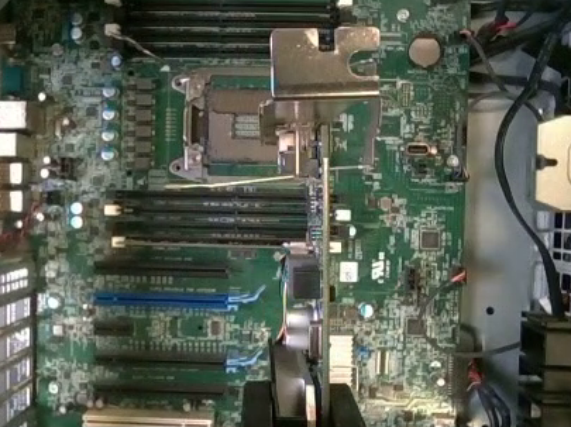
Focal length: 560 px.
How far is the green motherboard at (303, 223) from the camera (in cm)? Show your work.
Physical size ≈ 28.0 cm
Opposite edges: (40, 223), (463, 223)
Size in the image = 463 - 40 = 423 px
Depth = focal length · physical size / size in the image = 560 · 28.0 / 423 = 37.1 cm
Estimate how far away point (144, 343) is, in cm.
37.3
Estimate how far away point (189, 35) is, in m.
0.36
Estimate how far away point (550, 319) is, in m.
0.30
